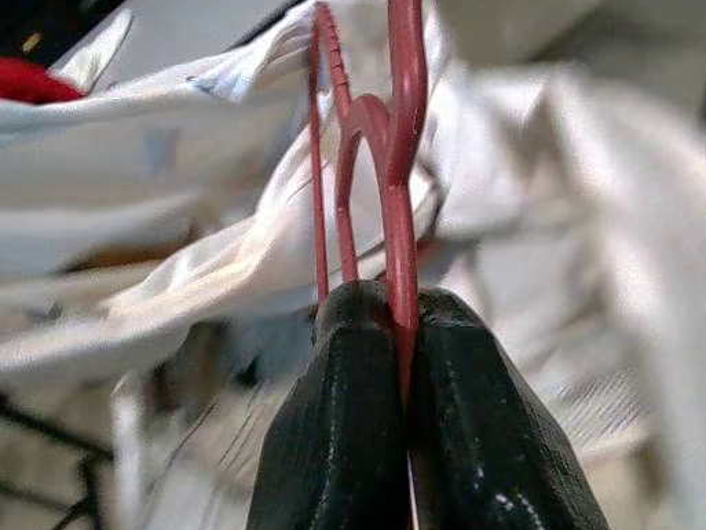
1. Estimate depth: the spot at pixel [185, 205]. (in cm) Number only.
24
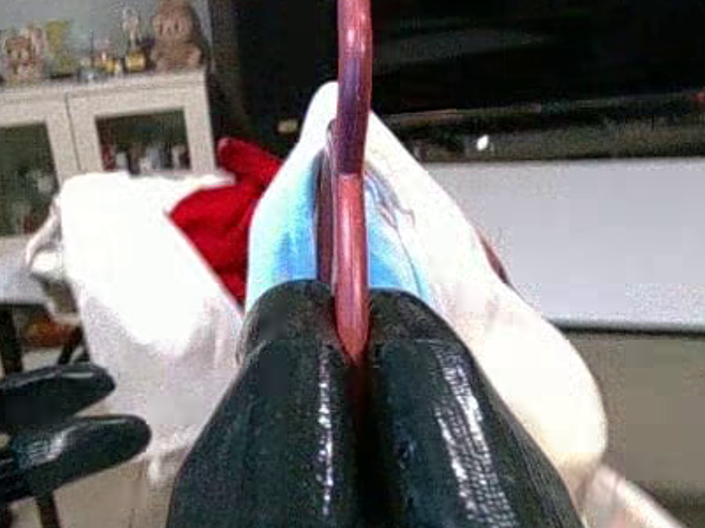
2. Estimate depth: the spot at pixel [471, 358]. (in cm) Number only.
8
